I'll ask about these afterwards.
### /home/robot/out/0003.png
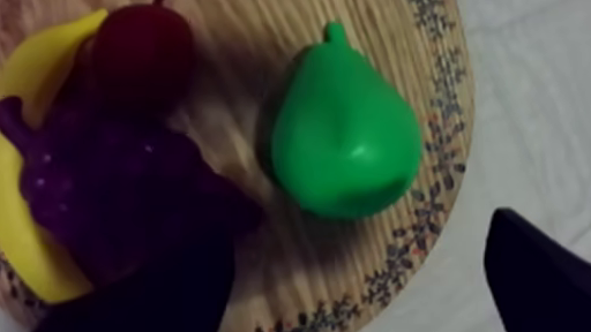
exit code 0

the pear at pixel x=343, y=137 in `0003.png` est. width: 0.07 metres
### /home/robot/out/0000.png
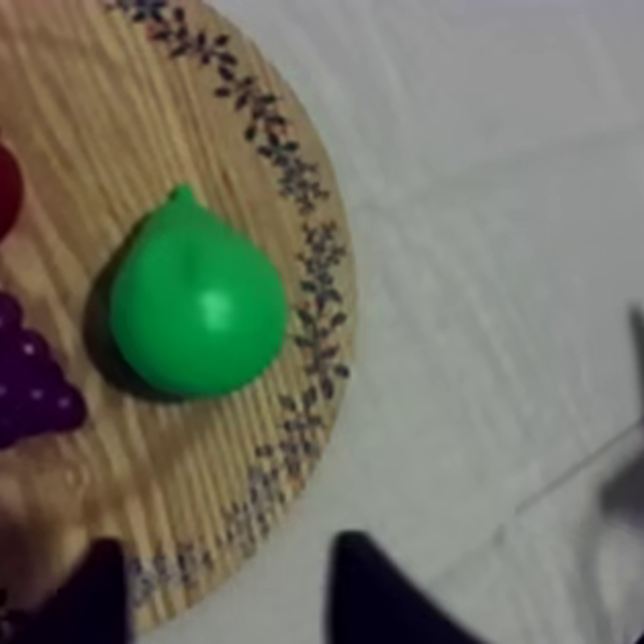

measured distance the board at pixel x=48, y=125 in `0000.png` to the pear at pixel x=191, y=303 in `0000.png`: 0.12 metres
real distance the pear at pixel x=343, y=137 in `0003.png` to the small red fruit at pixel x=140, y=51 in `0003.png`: 0.09 metres
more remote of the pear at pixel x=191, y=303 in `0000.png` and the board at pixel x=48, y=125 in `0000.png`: the board
